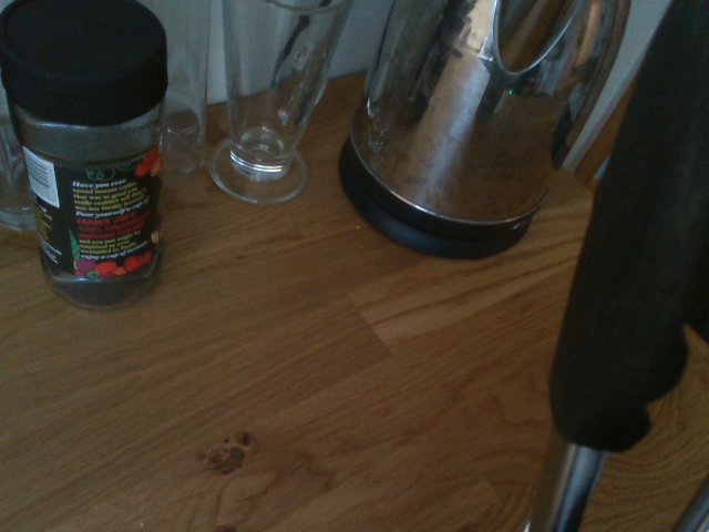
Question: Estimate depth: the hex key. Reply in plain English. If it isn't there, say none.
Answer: none

Question: How far does the camera sit from the point at (433,73)? Reply in plain English.
Answer: Roughly 40.9 centimetres.

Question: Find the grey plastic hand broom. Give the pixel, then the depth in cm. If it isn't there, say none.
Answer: none

Question: the depth at the point at (26,130)? Reply in plain English.
Answer: Roughly 29.0 centimetres from the viewpoint.

